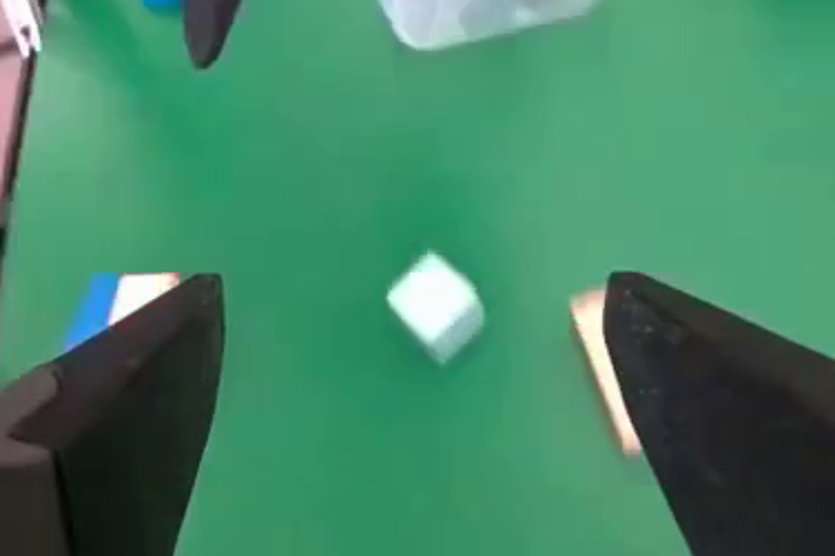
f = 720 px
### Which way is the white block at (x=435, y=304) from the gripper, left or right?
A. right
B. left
A

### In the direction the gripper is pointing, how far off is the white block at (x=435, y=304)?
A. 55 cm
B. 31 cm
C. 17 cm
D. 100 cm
C

